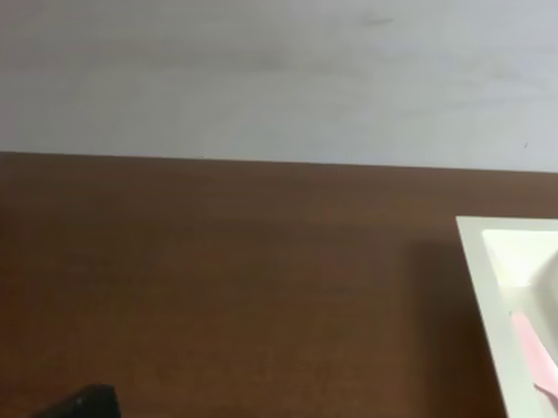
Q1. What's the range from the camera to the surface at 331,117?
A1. 60.4 cm

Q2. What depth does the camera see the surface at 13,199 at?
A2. 59.0 cm

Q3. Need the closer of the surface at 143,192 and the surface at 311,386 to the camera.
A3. the surface at 311,386

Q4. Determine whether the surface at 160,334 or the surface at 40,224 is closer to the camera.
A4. the surface at 160,334

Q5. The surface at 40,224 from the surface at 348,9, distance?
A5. 38.7 cm

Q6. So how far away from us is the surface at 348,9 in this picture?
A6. 54.6 cm

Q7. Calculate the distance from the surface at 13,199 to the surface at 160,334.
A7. 31.3 cm

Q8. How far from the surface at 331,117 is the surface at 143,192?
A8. 23.3 cm

